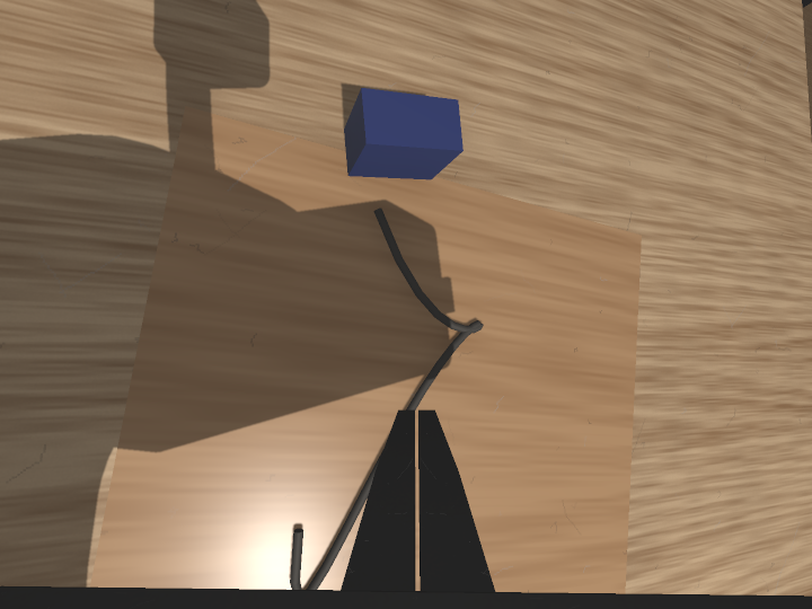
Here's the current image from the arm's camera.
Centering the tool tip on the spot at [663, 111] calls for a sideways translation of sixteen centimetres right.
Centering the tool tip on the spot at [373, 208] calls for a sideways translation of two centimetres left.
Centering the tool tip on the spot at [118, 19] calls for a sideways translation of twelve centimetres left.
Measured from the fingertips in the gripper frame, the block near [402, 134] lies one centimetre left, ten centimetres up and five centimetres forward.
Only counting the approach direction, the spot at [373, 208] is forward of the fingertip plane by seven centimetres.
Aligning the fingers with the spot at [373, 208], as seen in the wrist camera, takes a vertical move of seven centimetres up.
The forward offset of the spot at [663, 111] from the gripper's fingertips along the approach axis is seventeen centimetres.
